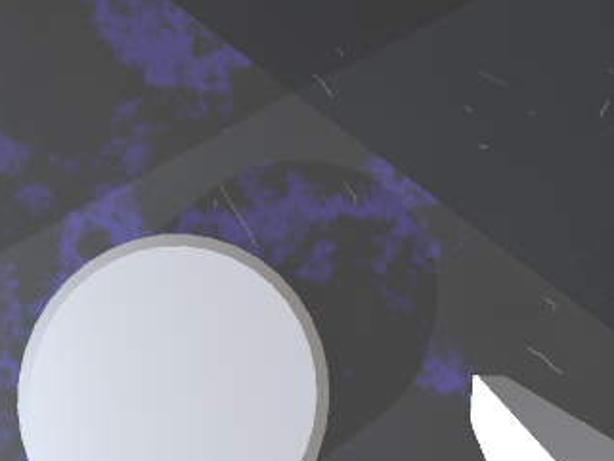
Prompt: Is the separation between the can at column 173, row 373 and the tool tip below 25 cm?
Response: Yes

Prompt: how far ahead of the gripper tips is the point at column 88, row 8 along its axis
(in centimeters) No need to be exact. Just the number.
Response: 19

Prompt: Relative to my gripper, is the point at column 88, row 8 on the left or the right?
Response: left

